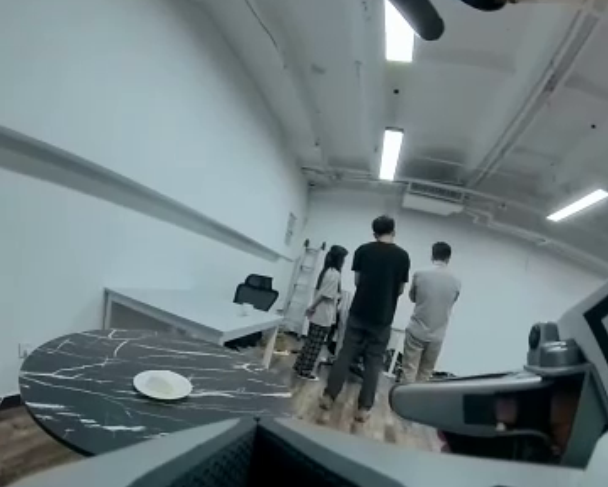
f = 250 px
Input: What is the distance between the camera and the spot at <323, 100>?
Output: 128.6in, roughly.
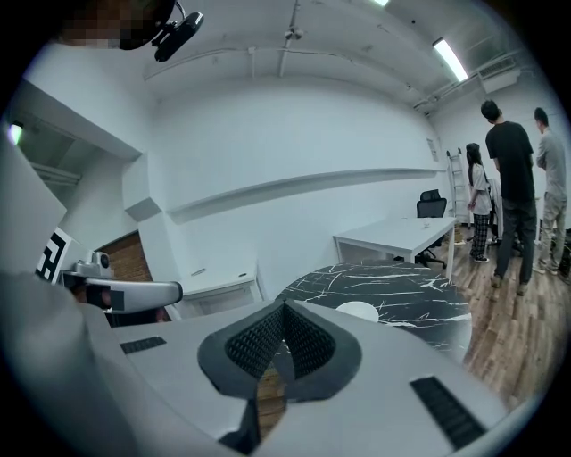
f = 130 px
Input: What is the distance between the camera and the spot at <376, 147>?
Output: 62.9in, roughly.
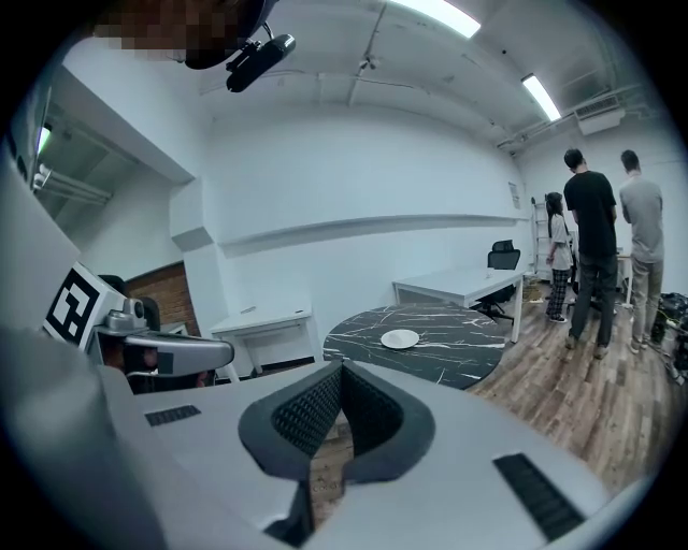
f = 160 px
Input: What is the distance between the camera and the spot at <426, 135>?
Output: 69.8in, roughly.
